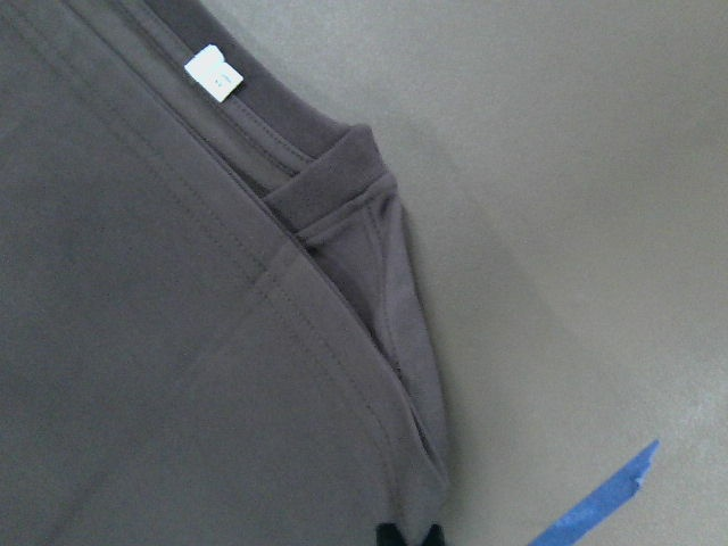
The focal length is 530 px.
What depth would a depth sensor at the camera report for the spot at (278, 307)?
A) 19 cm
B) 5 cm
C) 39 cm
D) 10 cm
A
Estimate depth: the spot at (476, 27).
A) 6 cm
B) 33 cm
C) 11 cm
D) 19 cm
D
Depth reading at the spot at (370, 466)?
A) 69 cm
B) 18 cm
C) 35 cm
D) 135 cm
B
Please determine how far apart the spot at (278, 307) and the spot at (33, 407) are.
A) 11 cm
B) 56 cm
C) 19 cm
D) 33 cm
A
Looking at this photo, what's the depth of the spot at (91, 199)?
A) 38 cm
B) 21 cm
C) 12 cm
B
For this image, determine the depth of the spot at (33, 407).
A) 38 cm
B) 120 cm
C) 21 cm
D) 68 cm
C
